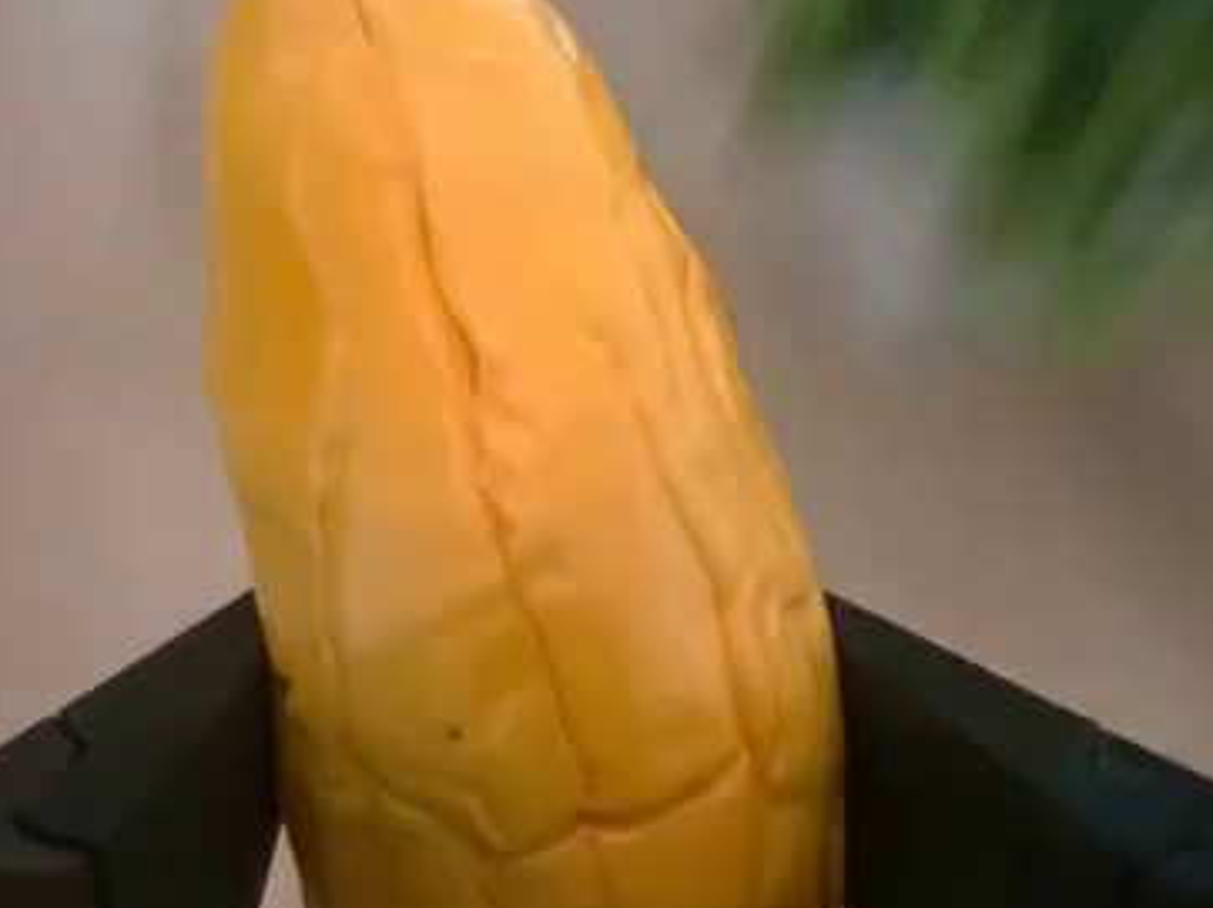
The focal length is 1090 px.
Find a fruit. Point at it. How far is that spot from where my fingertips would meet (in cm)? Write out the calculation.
Where the fingertips would meet: at (565, 627), depth ≈ 10.9 cm
Fruit: at (521, 504), depth ≈ 7.7 cm
Ahead = object depth - fingertip depth = 7.7 - 10.9 = -3.2 cm
Right of the fingertips ≈ -0.6 cm
Down from the fingertips ≈ -1.4 cm
Distance = √(ahead² + right² + down²) = √((-3.2)² + (-0.6)² + (-1.4)²) = 3.5 cm
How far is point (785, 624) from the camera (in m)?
0.083
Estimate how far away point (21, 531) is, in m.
0.206
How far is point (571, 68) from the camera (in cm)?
9.0
